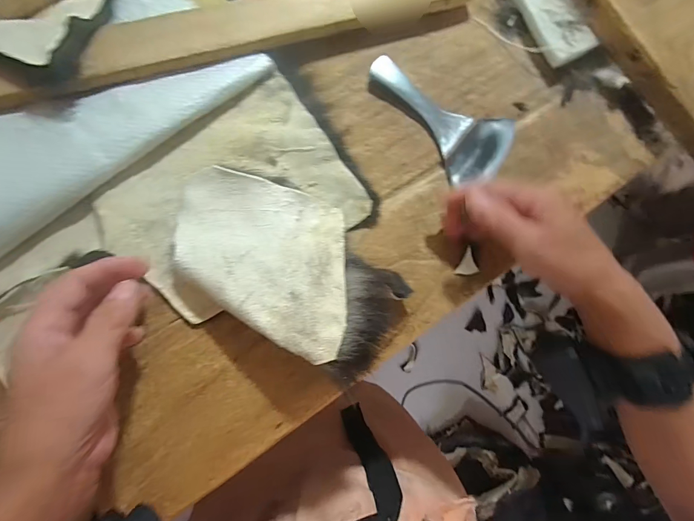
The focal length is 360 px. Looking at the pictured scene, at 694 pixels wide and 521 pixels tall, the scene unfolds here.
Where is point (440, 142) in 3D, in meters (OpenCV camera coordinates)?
(0.082, -0.104, 0.322)

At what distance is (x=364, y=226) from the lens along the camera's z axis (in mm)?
306

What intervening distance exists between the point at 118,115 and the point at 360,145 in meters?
0.185

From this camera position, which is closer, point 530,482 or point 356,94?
point 356,94

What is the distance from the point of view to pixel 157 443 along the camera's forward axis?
26.6 centimetres

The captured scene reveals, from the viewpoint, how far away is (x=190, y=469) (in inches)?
10.49

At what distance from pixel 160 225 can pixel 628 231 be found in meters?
1.682

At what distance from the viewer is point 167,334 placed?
27.8cm

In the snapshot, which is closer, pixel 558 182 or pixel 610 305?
pixel 610 305

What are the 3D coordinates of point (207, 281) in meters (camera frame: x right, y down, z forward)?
(-0.099, 0.015, 0.259)

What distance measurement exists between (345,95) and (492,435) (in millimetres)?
1252

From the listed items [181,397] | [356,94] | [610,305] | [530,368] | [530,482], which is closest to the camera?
[610,305]

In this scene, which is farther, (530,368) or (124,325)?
(530,368)

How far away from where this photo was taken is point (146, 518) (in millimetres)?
201

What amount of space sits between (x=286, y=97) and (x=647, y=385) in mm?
335

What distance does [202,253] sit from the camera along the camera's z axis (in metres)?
0.266

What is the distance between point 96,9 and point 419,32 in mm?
262

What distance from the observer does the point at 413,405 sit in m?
1.240

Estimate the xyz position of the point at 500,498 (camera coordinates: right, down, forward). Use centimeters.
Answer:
(48.5, 75.2, 115.2)

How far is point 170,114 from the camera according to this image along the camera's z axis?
0.902ft

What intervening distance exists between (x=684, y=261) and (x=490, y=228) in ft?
5.030

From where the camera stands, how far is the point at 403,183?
320mm

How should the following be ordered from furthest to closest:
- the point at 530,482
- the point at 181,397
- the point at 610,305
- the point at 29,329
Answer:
the point at 530,482, the point at 181,397, the point at 610,305, the point at 29,329
